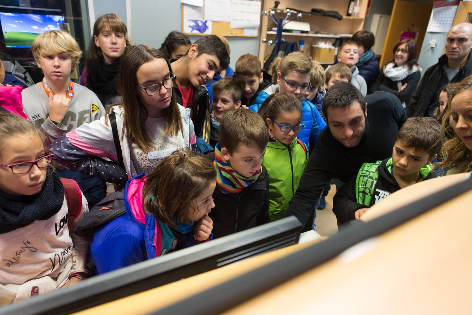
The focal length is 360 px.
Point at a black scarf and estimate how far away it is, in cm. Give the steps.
Position in the image: (103, 77)
Edges: (102, 56), (102, 94)
Size in the image = 94 - 56 = 38 px
Physical size ≈ 22.9 cm
Depth = focal length · physical size / size in the image = 360 · 22.9 / 38 = 216.9 cm
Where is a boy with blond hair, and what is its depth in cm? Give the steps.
Position in the image: (62, 100)
Edges: (47, 30), (89, 206)
Size in the image = √((89 - 47)² + (206 - 30)²) = 181 px
Physical size ≈ 85.9 cm
Depth = focal length · physical size / size in the image = 360 · 85.9 / 181 = 170.9 cm
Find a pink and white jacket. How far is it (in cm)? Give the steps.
Position in the image: (103, 146)
Edges: (56, 155), (194, 132)
Size in the image = √((194 - 56)² + (155 - 132)²) = 140 px
Physical size ≈ 56.1 cm
Depth = focal length · physical size / size in the image = 360 · 56.1 / 140 = 144.3 cm
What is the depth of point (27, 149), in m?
1.10
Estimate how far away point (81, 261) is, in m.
1.28
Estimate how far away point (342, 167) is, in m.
1.65
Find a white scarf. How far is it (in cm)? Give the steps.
Position in the image: (399, 71)
Edges: (384, 72), (421, 69)
Size in the image = √((421 - 384)² + (72 - 69)²) = 37 px
Physical size ≈ 35.1 cm
Depth = focal length · physical size / size in the image = 360 · 35.1 / 37 = 341.5 cm
